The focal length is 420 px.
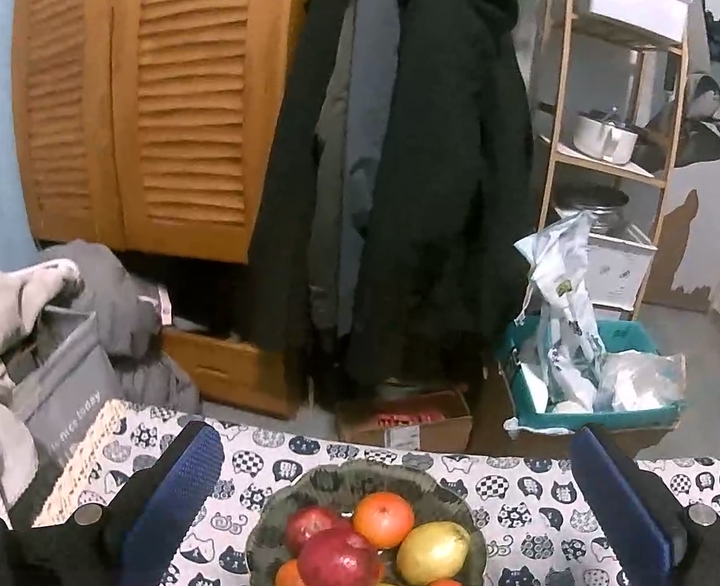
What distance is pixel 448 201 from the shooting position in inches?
24.25

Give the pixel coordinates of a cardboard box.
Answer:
(404, 423)

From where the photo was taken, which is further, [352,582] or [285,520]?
[285,520]

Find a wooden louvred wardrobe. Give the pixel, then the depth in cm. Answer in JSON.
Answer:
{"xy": [157, 44], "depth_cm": 62.9}

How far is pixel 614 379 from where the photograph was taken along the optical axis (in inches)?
26.25

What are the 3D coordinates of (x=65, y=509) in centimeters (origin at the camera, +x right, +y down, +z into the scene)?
(-37.5, 26.3, 38.1)

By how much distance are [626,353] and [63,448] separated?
0.932 meters

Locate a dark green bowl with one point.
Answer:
(287, 509)

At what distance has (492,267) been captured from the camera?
27.47 inches

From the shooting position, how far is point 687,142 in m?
0.725

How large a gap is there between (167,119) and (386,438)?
2.534ft

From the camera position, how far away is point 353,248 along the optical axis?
0.662 m

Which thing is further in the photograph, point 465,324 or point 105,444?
point 465,324

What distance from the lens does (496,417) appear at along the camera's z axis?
2.505 ft

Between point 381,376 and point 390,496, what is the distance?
305mm

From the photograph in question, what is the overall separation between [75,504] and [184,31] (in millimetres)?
764

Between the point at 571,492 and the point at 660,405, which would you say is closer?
the point at 571,492

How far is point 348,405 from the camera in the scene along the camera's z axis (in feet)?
3.161

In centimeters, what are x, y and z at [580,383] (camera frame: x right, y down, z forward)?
(40.0, 16.5, 68.2)

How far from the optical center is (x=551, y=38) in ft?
2.870
